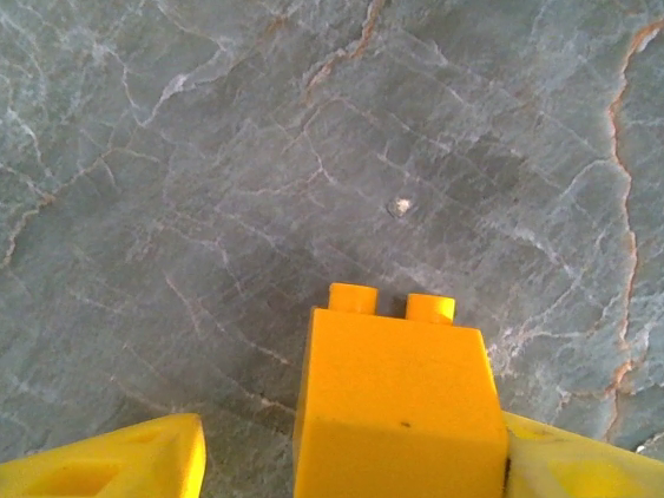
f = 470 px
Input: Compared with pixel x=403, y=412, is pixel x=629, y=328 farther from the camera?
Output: yes
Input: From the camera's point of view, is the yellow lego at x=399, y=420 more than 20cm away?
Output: no
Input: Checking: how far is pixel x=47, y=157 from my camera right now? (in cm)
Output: 9.8
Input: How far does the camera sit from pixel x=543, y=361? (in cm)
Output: 10.3
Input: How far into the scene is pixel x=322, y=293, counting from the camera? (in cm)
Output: 10.0
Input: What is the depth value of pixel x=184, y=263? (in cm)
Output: 9.8
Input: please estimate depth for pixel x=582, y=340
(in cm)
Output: 10.4
